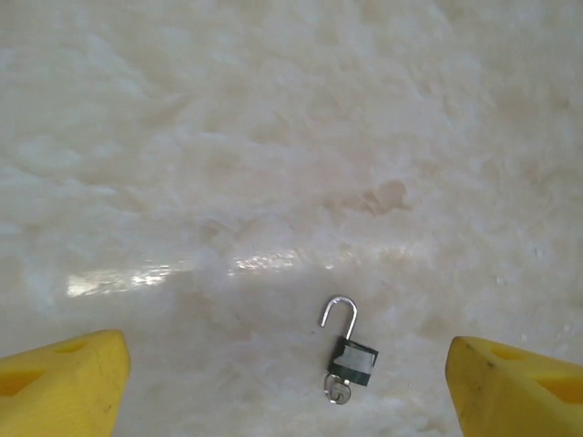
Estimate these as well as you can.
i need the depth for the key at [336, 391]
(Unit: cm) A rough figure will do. The camera sees the key at [336, 391] at a depth of 27 cm.
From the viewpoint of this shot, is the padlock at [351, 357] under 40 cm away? yes
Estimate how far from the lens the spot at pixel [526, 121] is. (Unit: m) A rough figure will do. The distance from the camera to the spot at pixel [526, 121] is 0.34 m.
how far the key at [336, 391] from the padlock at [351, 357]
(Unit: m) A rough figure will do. As the crow flies, the key at [336, 391] to the padlock at [351, 357] is 0.03 m.
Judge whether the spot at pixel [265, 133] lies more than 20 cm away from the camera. yes
